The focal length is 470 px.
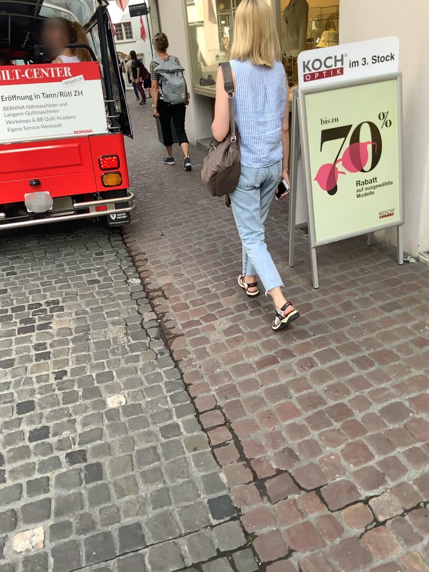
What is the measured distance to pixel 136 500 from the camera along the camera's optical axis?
1.71 metres

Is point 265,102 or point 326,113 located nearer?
point 265,102

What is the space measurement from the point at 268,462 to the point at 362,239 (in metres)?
2.10

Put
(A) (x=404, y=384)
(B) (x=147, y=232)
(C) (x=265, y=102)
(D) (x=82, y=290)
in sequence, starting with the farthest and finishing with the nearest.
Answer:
(B) (x=147, y=232) > (D) (x=82, y=290) > (C) (x=265, y=102) > (A) (x=404, y=384)

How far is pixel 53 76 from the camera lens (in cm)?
338

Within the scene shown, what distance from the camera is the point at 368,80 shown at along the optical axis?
2.71m

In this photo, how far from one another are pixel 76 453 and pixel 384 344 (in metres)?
1.51

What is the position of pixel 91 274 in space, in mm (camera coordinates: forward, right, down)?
(3453, -888, -36)

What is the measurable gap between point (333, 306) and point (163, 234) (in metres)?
1.80

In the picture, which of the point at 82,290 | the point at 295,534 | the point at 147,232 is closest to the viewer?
the point at 295,534

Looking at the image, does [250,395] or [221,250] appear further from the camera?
[221,250]

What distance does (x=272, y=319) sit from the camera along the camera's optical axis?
104 inches

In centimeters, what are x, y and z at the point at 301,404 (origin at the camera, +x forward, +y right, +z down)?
(207, 39, 55)

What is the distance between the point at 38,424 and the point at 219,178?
140 cm

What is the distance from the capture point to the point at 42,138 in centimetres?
349

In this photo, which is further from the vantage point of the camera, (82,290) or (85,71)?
(85,71)

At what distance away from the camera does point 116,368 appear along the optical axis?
2.43 meters

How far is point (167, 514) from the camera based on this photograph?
5.44 feet

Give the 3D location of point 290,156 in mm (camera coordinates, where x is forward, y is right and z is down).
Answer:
(2879, 467, -749)

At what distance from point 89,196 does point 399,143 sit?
2.32m

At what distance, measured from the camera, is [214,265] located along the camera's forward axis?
134 inches

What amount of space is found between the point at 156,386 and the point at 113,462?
482 millimetres

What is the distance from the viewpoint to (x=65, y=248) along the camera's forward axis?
13.0 ft
